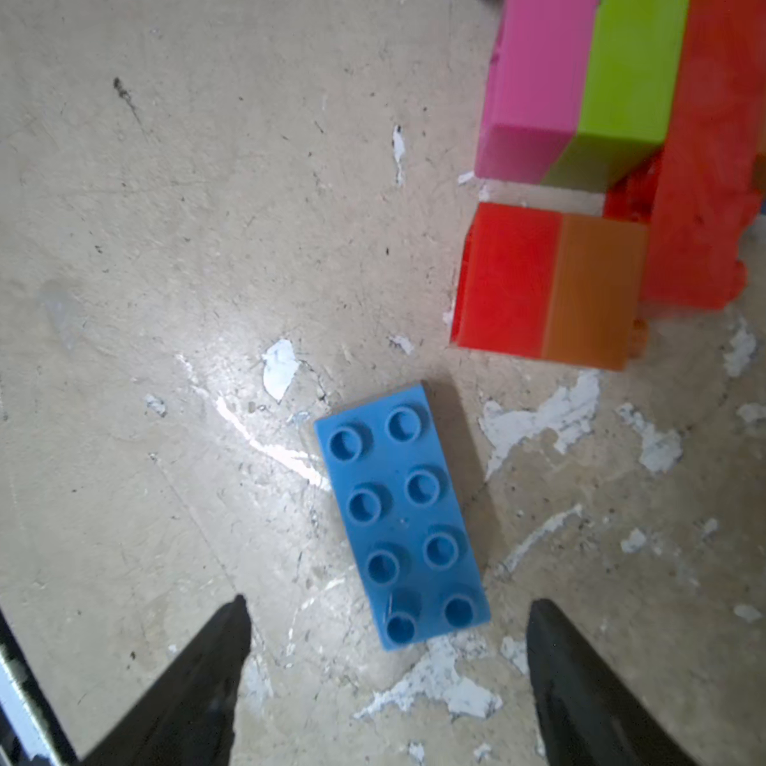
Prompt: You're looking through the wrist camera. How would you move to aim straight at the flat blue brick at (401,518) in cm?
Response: right by 0.4, up by 0.5

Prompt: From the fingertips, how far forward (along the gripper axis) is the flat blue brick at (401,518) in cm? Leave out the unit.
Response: 2.6

